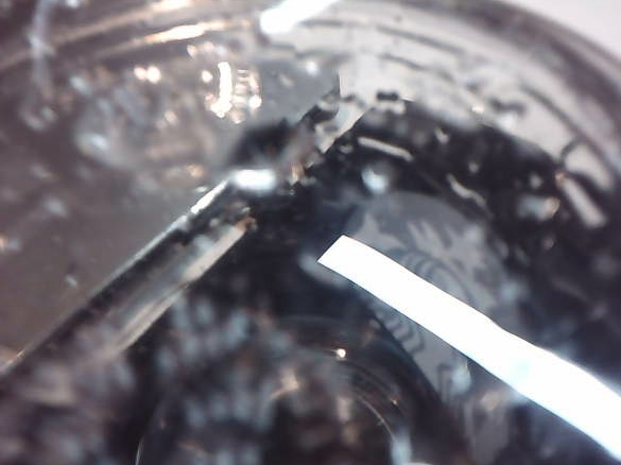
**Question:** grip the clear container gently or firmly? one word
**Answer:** Gently

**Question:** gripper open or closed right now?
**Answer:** Can't tell from this view, since no pair of jaws is clearly visible.

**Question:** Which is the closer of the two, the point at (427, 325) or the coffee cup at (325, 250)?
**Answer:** the point at (427, 325)

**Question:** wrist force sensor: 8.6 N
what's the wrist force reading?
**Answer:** 8.6 N

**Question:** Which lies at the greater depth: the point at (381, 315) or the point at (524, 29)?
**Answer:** the point at (524, 29)

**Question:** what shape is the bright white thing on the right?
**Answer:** It's a long, narrow strip with an angled end.

